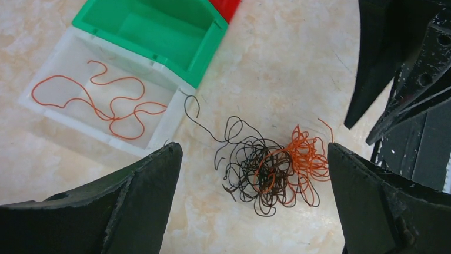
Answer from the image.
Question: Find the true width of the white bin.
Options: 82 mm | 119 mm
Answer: 119 mm

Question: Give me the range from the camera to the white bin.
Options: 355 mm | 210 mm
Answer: 355 mm

